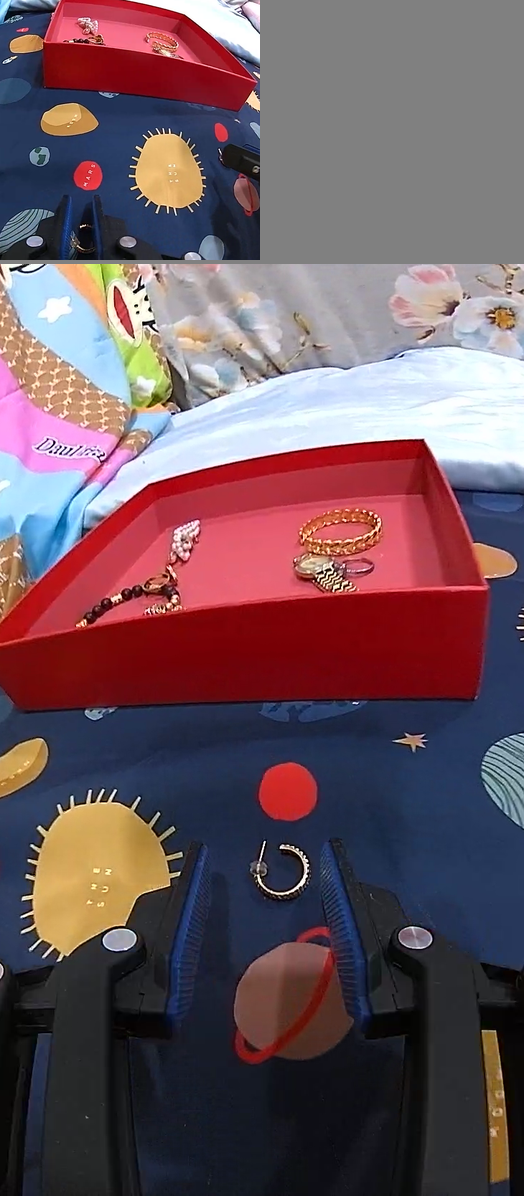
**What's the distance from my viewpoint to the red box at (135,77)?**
Depth: 0.196 m.

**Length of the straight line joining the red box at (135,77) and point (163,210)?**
The distance is about 0.120 m.

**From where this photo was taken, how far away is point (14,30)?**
0.275 m from the camera.

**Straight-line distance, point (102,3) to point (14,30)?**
About 0.162 m.

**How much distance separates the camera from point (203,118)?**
Close to 0.210 m.

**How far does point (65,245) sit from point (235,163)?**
Straight line: 0.145 m.

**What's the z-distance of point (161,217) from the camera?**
0.132 m, roughly.

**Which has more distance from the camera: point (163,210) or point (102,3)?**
That's point (102,3).

